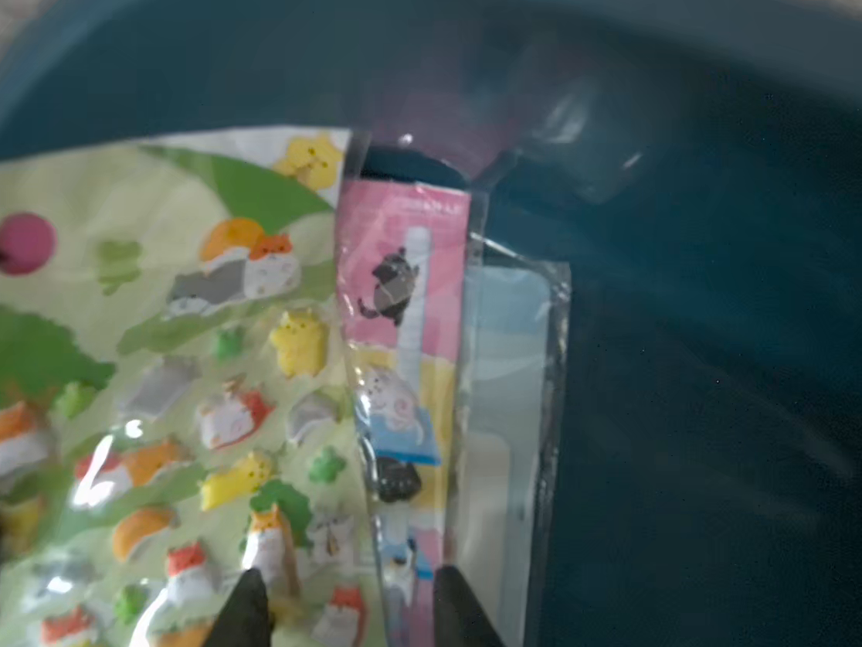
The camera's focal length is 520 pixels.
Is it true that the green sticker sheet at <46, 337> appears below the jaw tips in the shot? No.
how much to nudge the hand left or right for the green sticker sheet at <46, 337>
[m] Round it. About 0.04 meters to the left, I think.
